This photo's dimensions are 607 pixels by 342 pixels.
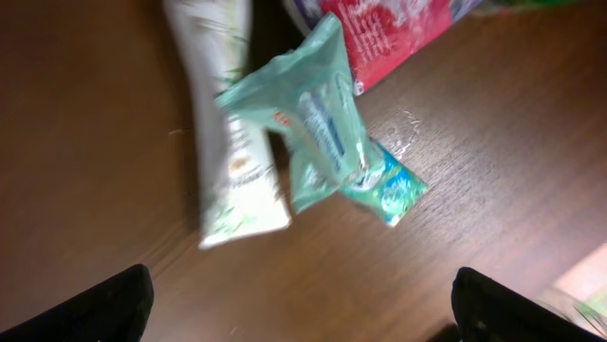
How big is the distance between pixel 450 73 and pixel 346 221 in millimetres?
163

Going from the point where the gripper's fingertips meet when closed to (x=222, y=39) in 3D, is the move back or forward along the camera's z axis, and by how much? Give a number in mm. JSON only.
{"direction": "forward", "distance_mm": 80}

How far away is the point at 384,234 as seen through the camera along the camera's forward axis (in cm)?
31.5

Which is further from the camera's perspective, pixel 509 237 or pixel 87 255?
pixel 509 237

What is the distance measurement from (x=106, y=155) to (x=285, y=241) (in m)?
0.17

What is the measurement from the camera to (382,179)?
0.26 metres

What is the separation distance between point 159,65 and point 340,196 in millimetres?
184

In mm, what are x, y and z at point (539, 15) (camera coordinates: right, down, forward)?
(210, -136, 269)

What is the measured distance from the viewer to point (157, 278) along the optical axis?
0.28 metres

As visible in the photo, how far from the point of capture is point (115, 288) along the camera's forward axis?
0.254ft

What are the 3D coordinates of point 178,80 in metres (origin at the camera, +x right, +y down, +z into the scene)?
(-0.089, -0.066, 0.225)

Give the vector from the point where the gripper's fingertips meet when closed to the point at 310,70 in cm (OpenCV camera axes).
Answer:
(0.6, -9.2, 8.2)

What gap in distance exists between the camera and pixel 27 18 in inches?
7.64

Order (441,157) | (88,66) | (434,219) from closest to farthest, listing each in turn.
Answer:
(88,66), (441,157), (434,219)

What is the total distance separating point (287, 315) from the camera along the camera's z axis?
325 mm

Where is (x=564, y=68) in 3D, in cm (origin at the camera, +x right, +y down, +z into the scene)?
(25.4, -9.7, 29.3)

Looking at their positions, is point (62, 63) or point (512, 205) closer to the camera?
point (62, 63)

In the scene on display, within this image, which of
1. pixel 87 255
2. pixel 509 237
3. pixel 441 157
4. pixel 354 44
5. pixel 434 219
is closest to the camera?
pixel 354 44

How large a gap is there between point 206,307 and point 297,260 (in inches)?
3.92

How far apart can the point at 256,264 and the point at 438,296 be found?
0.23m

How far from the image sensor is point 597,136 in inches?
13.07

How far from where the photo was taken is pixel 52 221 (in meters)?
0.24

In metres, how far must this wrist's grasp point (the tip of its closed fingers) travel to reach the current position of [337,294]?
0.26

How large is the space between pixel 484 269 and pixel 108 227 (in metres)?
0.40

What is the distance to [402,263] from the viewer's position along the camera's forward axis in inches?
13.15

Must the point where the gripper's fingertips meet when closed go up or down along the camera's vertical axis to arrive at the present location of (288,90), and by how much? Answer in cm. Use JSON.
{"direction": "up", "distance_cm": 8.1}
